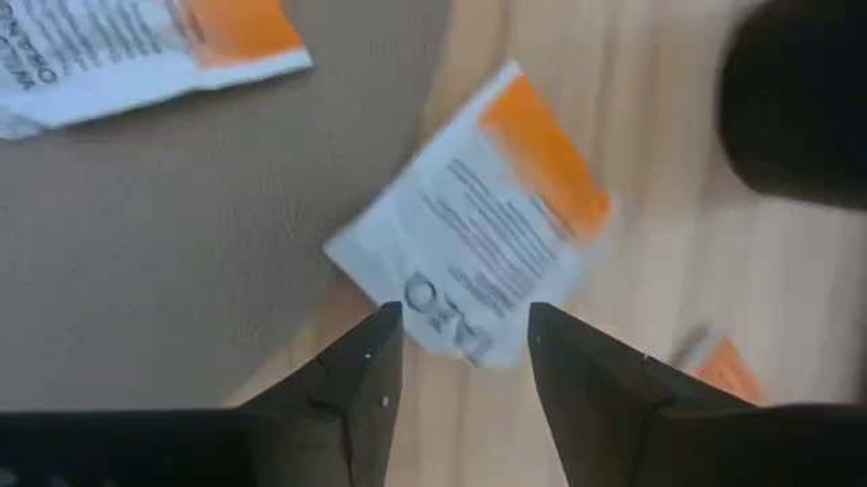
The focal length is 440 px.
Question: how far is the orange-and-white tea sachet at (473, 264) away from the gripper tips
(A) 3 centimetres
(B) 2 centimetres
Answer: (A) 3 centimetres

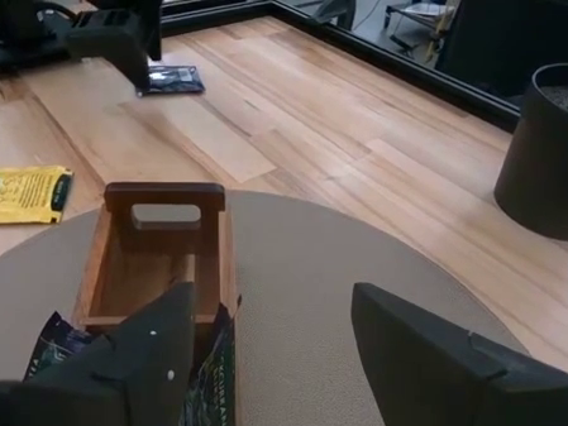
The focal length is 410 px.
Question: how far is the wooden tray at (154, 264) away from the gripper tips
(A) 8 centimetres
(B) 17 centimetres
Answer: (B) 17 centimetres

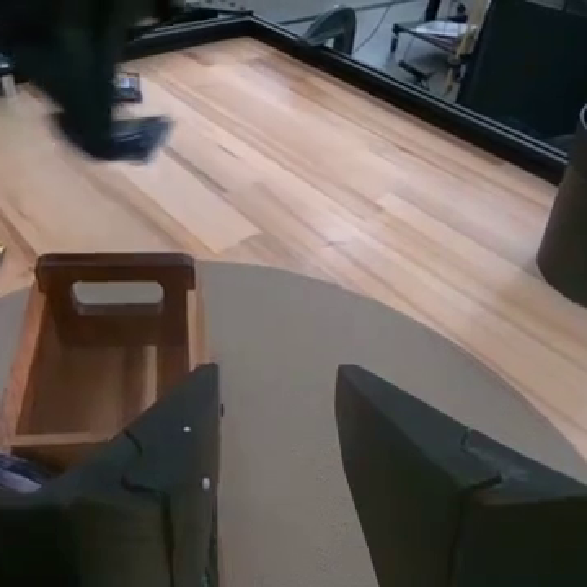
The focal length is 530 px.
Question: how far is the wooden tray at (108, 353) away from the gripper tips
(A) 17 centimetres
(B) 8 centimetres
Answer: (A) 17 centimetres

